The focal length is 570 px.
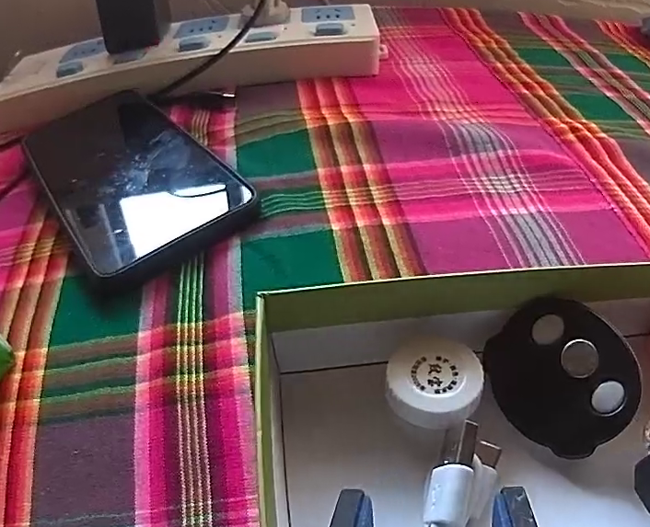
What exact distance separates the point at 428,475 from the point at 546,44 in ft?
1.189

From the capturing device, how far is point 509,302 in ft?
0.523

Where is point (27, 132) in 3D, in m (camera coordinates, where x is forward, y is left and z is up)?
(0.321, 0.191, 0.089)

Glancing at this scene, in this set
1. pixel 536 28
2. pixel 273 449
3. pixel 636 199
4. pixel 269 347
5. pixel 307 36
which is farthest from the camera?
pixel 536 28

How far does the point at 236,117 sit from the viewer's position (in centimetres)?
30.0

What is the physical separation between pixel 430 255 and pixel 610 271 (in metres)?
0.072

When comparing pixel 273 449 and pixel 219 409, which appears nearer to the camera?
pixel 273 449

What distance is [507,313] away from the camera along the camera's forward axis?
161 mm

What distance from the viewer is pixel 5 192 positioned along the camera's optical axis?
0.273 m

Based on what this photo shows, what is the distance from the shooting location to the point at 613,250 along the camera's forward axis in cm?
21.1

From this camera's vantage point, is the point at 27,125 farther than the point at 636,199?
Yes

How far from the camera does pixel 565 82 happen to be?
0.337 metres

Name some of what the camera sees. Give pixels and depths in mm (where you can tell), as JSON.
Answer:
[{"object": "phone", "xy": [137, 192], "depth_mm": 240}, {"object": "black oval disc", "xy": [565, 376], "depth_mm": 144}, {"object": "white round cap", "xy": [434, 383], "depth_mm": 146}, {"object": "shallow green-edged box", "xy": [271, 473]}]

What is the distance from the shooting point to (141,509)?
0.475ft

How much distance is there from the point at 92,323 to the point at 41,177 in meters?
0.105

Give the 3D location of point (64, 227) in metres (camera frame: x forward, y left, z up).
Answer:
(0.226, 0.112, 0.019)

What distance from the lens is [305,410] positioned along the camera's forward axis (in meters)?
0.163

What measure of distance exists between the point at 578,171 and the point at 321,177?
12.2 centimetres
